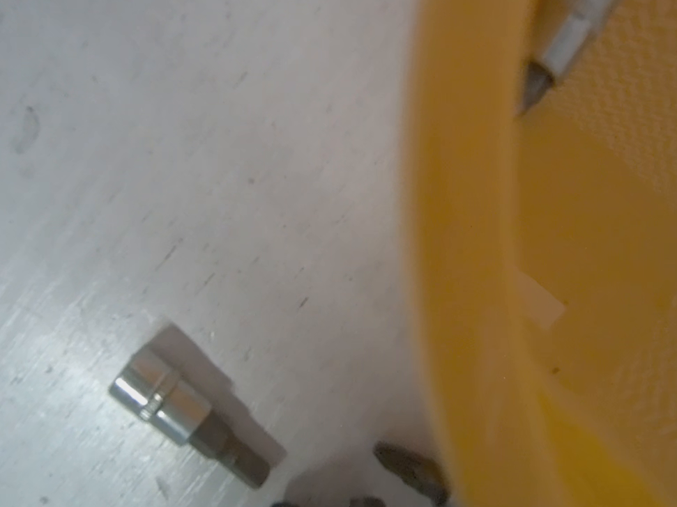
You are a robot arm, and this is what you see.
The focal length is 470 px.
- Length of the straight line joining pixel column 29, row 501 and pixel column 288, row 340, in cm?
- 6.1cm
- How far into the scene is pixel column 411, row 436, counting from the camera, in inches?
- 3.8in
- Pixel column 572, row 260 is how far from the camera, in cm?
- 9.9cm
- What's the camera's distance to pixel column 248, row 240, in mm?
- 86mm
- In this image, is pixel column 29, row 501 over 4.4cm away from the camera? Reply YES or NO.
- YES
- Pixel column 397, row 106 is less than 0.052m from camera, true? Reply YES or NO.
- NO
